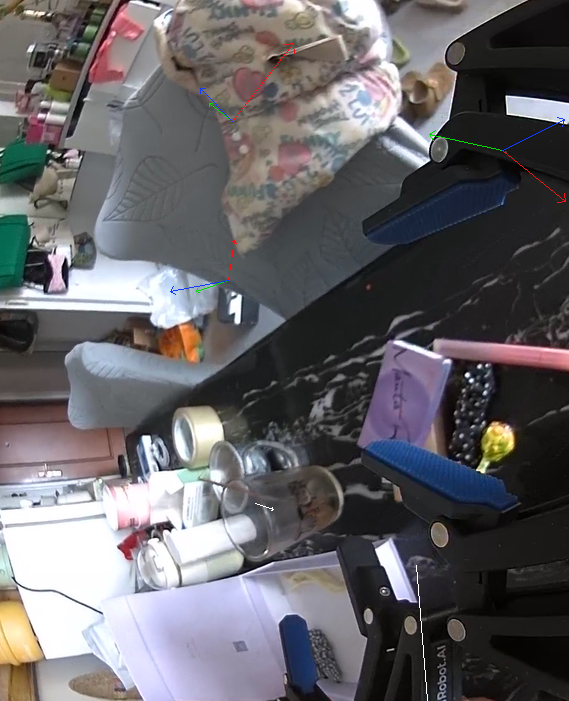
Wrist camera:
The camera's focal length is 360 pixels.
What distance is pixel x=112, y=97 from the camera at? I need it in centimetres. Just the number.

101.5

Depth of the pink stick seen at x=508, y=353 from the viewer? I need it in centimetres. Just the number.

22.3

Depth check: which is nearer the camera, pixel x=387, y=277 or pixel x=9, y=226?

pixel x=387, y=277

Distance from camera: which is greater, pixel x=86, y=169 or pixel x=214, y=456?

pixel x=86, y=169

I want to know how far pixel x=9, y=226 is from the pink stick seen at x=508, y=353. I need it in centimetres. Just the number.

206.7

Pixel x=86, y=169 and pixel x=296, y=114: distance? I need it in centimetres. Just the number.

195.9

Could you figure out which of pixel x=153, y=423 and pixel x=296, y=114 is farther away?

pixel x=153, y=423

